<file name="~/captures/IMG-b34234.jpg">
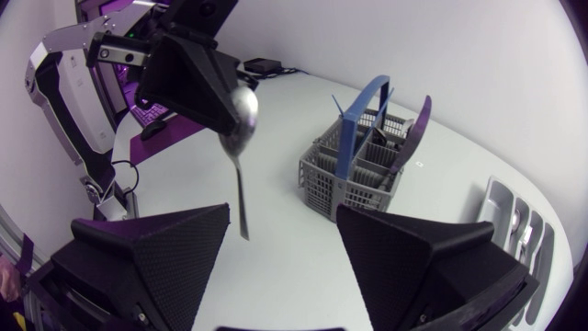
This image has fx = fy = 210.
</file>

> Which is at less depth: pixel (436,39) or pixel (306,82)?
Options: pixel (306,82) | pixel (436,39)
pixel (436,39)
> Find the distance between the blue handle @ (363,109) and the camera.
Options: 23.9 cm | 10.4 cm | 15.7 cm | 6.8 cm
23.9 cm
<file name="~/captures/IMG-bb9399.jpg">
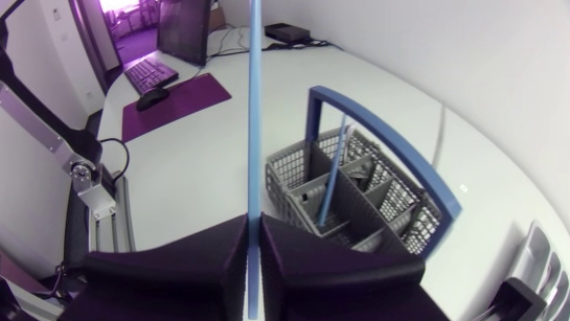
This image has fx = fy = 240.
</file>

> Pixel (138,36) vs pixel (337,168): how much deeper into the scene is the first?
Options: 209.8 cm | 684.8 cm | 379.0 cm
379.0 cm
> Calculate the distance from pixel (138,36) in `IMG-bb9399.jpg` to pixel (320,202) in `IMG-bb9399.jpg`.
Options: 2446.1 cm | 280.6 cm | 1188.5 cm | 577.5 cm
577.5 cm
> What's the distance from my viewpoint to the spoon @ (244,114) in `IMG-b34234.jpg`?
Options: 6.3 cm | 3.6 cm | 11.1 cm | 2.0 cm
11.1 cm
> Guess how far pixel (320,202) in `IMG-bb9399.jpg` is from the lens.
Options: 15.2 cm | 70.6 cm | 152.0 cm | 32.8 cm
32.8 cm
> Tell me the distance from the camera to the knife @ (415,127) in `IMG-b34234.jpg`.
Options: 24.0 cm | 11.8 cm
24.0 cm
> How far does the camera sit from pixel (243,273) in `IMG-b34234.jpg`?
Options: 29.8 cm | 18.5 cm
29.8 cm
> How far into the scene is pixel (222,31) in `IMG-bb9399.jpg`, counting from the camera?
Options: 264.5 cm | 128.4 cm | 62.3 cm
128.4 cm
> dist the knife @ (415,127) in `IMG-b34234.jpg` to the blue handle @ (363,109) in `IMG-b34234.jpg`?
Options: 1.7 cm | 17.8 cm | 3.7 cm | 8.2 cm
8.2 cm
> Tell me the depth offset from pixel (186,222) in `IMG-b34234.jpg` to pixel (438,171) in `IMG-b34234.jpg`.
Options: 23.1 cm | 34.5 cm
34.5 cm
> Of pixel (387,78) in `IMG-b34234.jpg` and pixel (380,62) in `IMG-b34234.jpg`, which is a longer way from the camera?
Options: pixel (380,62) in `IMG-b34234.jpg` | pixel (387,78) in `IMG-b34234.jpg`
pixel (380,62) in `IMG-b34234.jpg`
